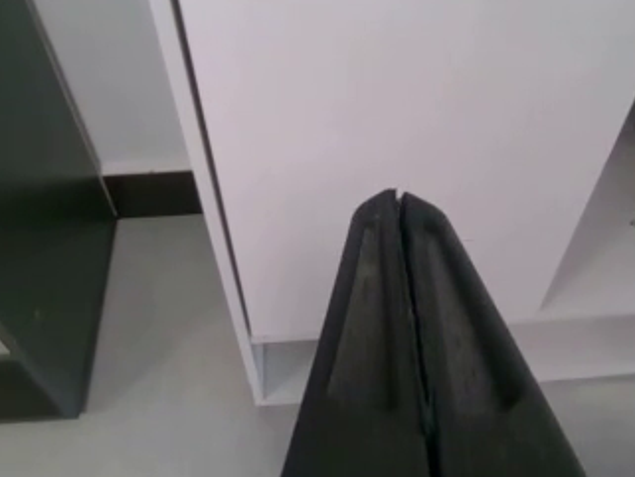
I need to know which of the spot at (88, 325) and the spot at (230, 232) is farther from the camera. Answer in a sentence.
Of the spot at (88, 325) and the spot at (230, 232), the more distant from the viewpoint is the spot at (88, 325).
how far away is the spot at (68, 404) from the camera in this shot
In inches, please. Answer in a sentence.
Seen from the camera, the spot at (68, 404) lies at a depth of 22.8 in.
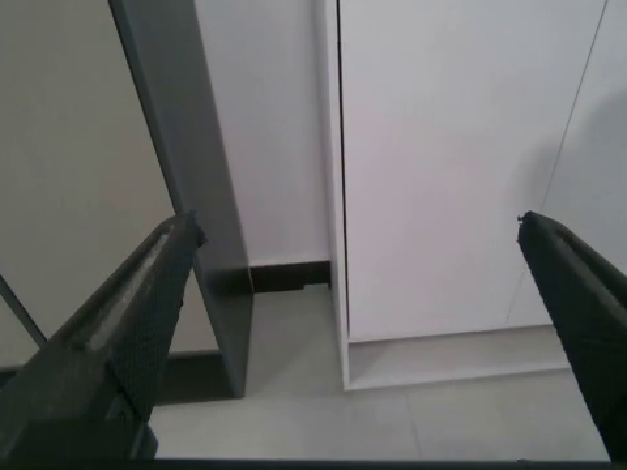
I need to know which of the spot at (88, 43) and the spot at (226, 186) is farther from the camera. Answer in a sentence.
Of the spot at (88, 43) and the spot at (226, 186), the more distant from the viewpoint is the spot at (226, 186).
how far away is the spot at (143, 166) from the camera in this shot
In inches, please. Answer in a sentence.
Seen from the camera, the spot at (143, 166) lies at a depth of 17.8 in.
